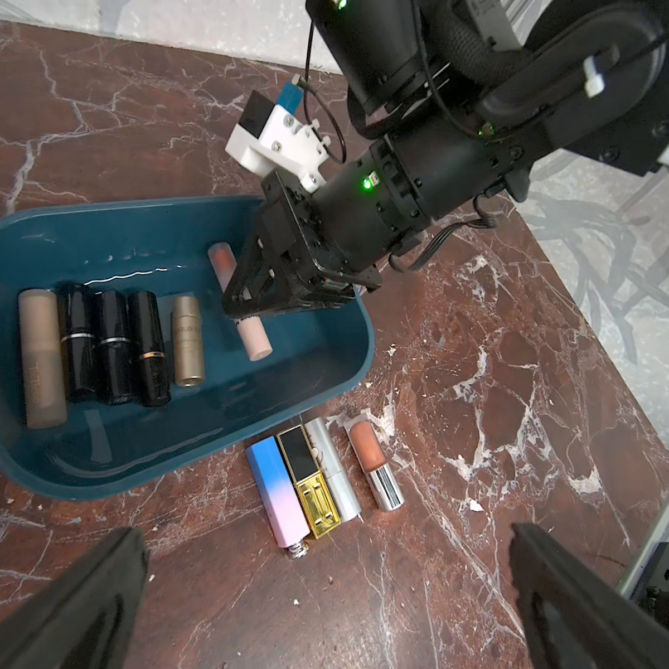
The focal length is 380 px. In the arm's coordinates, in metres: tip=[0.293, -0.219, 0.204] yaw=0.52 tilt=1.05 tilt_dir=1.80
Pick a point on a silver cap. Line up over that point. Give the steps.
Silver cap: at (387, 490)
Where the gripper would land: (195, 556)
Gap right in the image: about 0.142 m
Gap up in the image: about 0.043 m
Image right, in the arm's axes = (cos(yaw), sin(yaw)) = (cos(0.52), sin(0.52)) = (0.868, 0.497)
Image up, in the arm's axes = (-sin(yaw), cos(yaw)) = (-0.497, 0.868)
Move = gap right * image right + gap up * image up = 0.142 * (0.868, 0.497) + 0.043 * (-0.497, 0.868) = (0.102, 0.108) m
Goal = tip + move = (0.293, -0.219) + (0.102, 0.108) = (0.395, -0.111) m
Distance to move = sqrt(0.102^2 + 0.108^2) = 0.149 m
Lined up to begin with (within 0.02 m)? 0.149 >= 0.02, so no
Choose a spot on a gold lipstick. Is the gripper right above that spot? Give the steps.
Gold lipstick: at (189, 340)
Where the gripper would land: (195, 556)
Gap right in the image: about -0.028 m
Gap up in the image: about 0.132 m
Image right, in the arm's axes = (cos(yaw), sin(yaw)) = (cos(0.52), sin(0.52)) = (0.868, 0.497)
Image up, in the arm's axes = (-sin(yaw), cos(yaw)) = (-0.497, 0.868)
Move = gap right * image right + gap up * image up = -0.028 * (0.868, 0.497) + 0.132 * (-0.497, 0.868) = (-0.090, 0.101) m
Goal = tip + move = (0.293, -0.219) + (-0.090, 0.101) = (0.203, -0.118) m
Distance to move = sqrt((-0.090)^2 + 0.101^2) = 0.135 m
Lined up (within 0.02 m)? 0.135 >= 0.02, so no
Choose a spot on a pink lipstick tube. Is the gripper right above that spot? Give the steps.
Pink lipstick tube: at (256, 340)
Where the gripper would land: (195, 556)
Gap right in the image: about 0.019 m
Gap up in the image: about 0.139 m
Image right, in the arm's axes = (cos(yaw), sin(yaw)) = (cos(0.52), sin(0.52)) = (0.868, 0.497)
Image up, in the arm's axes = (-sin(yaw), cos(yaw)) = (-0.497, 0.868)
Move = gap right * image right + gap up * image up = 0.019 * (0.868, 0.497) + 0.139 * (-0.497, 0.868) = (-0.053, 0.130) m
Goal = tip + move = (0.293, -0.219) + (-0.053, 0.130) = (0.240, -0.089) m
Distance to move = sqrt((-0.053)^2 + 0.130^2) = 0.140 m
Lined up (within 0.02 m)? 0.140 >= 0.02, so no
